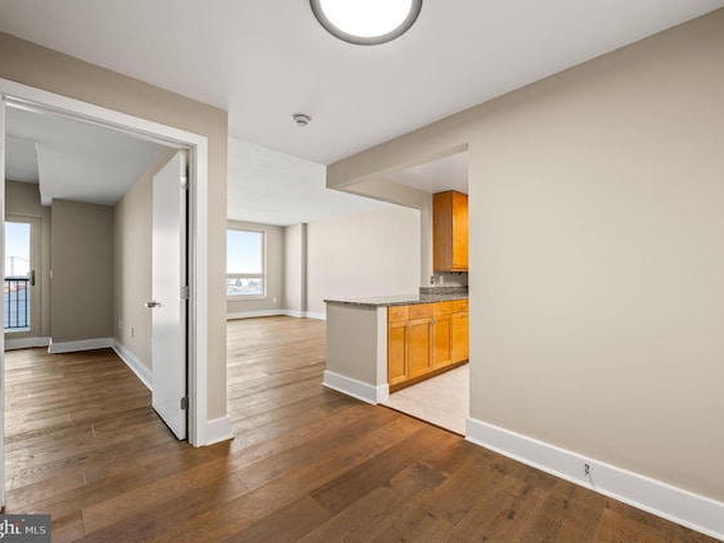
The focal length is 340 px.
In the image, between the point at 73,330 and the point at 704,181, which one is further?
the point at 73,330

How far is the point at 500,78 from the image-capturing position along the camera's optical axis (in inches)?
78.4

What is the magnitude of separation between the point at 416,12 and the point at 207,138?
158 cm

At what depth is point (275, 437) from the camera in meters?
2.41

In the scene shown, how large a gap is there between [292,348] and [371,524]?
3.92 metres

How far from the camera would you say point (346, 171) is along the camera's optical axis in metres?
3.39

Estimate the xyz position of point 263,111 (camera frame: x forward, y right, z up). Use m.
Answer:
(2.46, -0.71, 1.15)

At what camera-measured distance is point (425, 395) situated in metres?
3.22

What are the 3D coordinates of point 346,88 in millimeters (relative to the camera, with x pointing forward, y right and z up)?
(2143, -98, 1151)

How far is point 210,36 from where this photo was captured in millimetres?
1699

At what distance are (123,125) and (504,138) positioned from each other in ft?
7.66

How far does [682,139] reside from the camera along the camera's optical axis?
155 centimetres

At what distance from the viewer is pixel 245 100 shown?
230 cm

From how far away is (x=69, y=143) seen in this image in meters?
3.18

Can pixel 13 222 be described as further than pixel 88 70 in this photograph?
Yes

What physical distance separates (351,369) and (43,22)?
3.04m

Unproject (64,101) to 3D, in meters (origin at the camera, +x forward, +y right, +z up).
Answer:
(1.86, -1.58, 0.91)

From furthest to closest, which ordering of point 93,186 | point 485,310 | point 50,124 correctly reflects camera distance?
point 93,186
point 50,124
point 485,310

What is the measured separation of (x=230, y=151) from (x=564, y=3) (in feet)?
10.7

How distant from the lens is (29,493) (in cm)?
181

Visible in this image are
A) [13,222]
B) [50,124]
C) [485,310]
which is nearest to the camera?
[485,310]

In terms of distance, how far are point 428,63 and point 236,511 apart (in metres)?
2.51

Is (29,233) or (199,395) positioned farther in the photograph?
(29,233)
